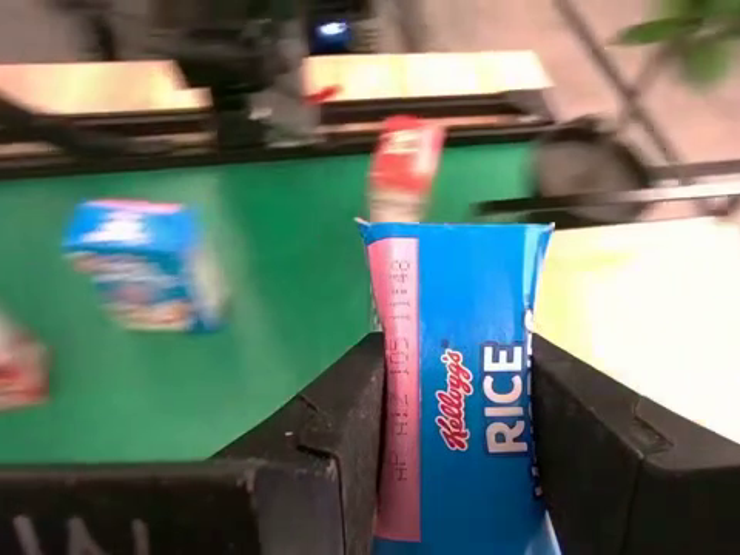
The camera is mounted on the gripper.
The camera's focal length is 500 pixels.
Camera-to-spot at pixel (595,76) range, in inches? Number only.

81.3

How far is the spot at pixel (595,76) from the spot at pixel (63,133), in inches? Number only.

84.0

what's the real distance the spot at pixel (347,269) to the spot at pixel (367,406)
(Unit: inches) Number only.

16.3

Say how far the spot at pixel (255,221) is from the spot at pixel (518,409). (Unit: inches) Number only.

18.1

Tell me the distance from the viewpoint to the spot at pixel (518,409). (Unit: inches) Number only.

3.5

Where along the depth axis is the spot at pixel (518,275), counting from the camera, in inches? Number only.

3.7

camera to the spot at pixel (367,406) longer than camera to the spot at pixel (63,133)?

Nope

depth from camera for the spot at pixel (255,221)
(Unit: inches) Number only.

20.4

